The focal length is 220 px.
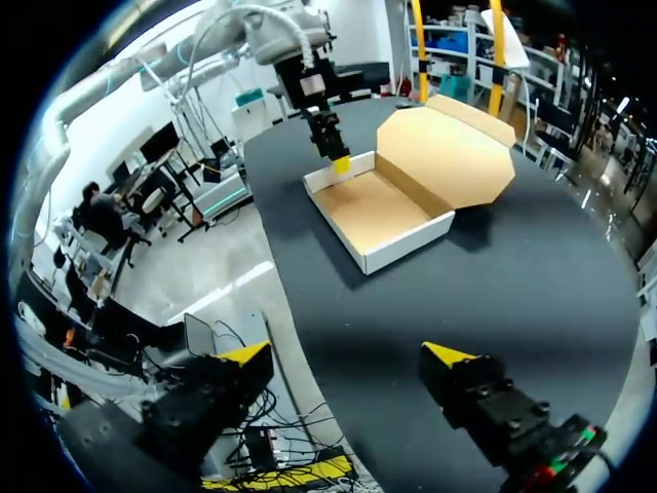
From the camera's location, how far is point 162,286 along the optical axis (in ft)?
4.38

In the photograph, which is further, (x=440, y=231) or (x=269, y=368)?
(x=440, y=231)

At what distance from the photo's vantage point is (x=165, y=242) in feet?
5.43

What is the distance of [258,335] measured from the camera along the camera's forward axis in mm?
924

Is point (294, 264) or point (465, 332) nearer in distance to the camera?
point (465, 332)

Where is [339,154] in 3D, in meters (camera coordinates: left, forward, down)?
(0.005, 0.260, -0.144)

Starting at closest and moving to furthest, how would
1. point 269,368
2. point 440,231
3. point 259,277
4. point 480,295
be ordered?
point 269,368 → point 480,295 → point 440,231 → point 259,277

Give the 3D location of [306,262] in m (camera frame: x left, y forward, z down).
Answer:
(0.051, 0.295, -0.002)

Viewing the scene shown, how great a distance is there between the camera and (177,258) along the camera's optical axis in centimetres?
147.7

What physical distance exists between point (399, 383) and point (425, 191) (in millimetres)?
257

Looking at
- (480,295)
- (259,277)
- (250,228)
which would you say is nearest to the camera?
(480,295)

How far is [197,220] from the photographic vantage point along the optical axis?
1604mm

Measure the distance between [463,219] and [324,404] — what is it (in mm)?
861

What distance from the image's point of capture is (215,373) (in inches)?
2.53

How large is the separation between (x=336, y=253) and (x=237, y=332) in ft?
2.96

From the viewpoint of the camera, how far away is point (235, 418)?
60 mm

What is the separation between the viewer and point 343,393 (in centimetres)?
19.7

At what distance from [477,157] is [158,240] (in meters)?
2.69

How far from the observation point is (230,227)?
1526 mm

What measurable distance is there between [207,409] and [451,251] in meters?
0.30

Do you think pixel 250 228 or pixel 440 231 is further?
pixel 250 228

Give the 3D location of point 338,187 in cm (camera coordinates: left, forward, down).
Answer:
(0.9, 36.9, -13.6)

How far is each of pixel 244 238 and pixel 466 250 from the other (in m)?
1.46
